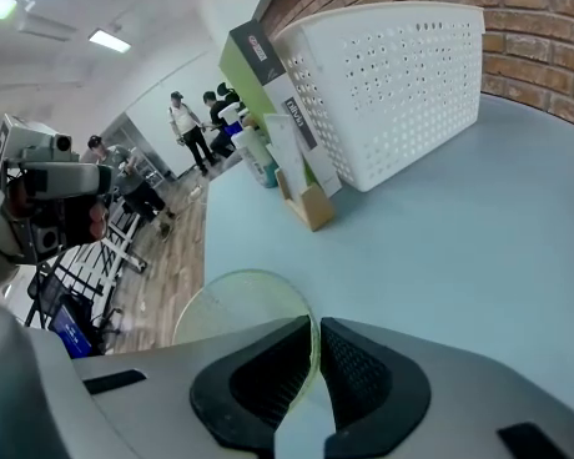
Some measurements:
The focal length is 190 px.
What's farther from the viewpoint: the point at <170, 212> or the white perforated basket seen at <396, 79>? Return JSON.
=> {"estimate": "point at <170, 212>"}
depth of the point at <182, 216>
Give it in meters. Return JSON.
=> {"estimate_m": 2.668}
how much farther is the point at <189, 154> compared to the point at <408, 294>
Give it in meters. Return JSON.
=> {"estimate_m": 3.921}
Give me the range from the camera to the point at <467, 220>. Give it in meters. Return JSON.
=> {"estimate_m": 0.153}
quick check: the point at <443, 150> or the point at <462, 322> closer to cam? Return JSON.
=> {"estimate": "point at <462, 322>"}
